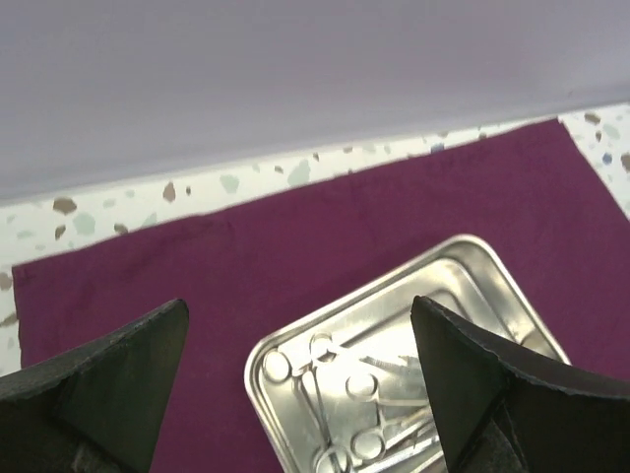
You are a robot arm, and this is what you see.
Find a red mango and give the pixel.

I don't see the red mango anywhere in the frame.

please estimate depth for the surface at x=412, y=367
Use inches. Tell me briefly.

Depth: 13.4 inches.

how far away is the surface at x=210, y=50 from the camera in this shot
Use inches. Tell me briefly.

I'd estimate 11.0 inches.

